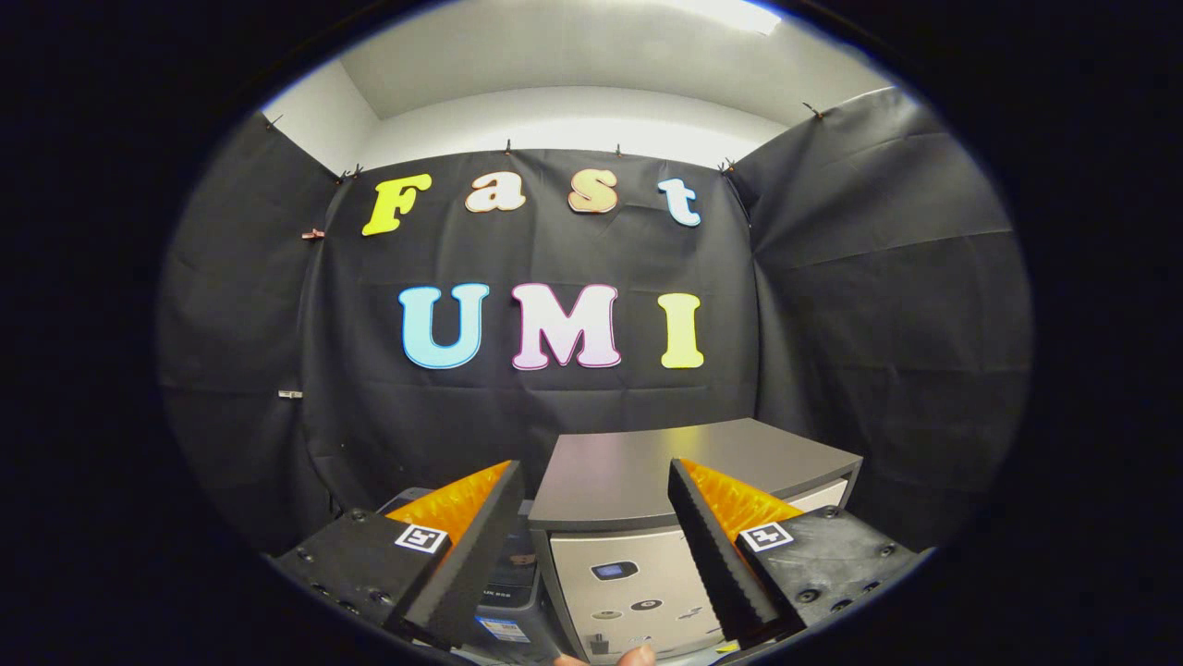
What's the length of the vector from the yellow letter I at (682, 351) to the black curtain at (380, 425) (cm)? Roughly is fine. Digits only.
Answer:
109
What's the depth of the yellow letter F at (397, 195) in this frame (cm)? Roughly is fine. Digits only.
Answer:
89
